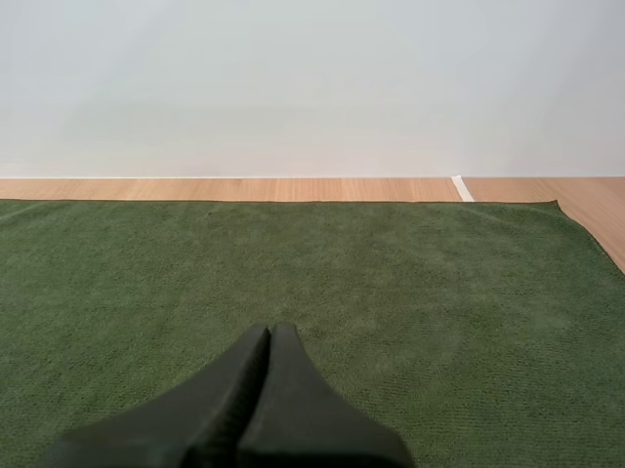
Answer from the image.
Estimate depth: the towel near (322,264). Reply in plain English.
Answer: The z-distance from the camera to the towel near (322,264) is 33.5 centimeters.
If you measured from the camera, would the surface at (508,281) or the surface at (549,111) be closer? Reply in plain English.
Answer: Weighing the surface at (508,281) against the surface at (549,111) for camera distance, the nearer is the surface at (508,281).
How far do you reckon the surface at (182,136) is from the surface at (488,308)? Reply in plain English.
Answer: Measured in 3D, the distance from the surface at (182,136) to the surface at (488,308) is 37.9 centimeters.
